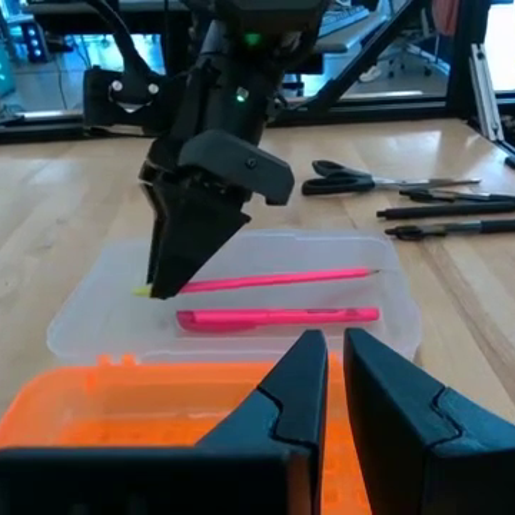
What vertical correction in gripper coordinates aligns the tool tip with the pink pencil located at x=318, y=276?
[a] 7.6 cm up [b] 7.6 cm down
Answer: b
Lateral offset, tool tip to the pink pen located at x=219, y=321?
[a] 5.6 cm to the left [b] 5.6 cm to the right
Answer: a
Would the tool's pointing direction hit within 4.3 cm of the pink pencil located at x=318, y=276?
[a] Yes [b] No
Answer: b
